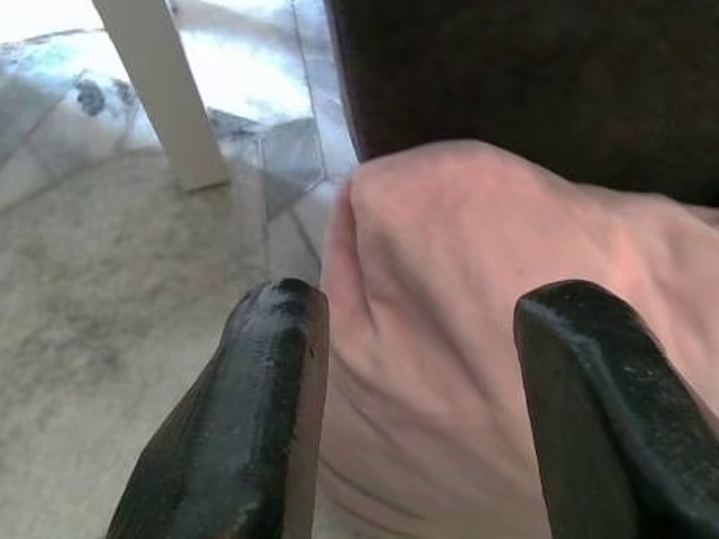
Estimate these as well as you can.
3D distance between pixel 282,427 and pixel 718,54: 267 mm
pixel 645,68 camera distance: 256 mm
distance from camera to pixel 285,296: 86 mm
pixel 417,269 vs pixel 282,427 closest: pixel 282,427
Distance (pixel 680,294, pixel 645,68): 94 mm
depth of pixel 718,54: 254 mm
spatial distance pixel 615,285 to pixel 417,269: 80 mm
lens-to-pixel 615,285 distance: 248 mm
